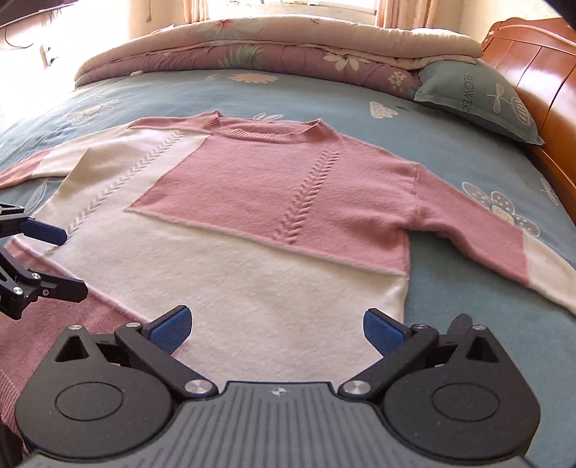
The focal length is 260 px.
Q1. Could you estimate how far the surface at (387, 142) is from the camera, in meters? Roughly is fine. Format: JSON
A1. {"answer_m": 0.40}

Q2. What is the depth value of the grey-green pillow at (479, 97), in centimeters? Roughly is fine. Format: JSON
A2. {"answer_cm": 50}

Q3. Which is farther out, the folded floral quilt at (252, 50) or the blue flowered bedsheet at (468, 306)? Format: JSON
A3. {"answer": "folded floral quilt"}

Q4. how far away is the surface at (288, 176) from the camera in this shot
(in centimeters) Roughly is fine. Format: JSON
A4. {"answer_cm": 30}

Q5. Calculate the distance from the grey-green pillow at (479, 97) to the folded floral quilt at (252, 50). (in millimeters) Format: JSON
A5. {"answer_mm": 737}

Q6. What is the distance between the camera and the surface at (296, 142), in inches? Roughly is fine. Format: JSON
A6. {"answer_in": 14}

